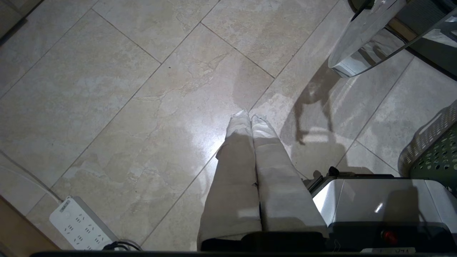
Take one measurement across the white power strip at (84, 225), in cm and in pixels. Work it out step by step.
Actual size ~ 11.4 cm
Endpoints: (68, 241), (96, 215)
Apparent size = sqrt((96 - 68)**2 + (241 - 215)**2) = 38 px
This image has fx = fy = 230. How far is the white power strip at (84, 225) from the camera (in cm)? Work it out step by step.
Depth = focal length * actual size / apparent size = 230 * 11.4 / 38 = 69.0 cm
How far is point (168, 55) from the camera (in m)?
0.820
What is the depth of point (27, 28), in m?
0.850
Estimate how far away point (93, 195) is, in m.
0.760
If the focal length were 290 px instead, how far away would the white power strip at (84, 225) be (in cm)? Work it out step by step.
Depth = focal length * actual size / apparent size = 290 * 11.4 / 38 = 87.0 cm
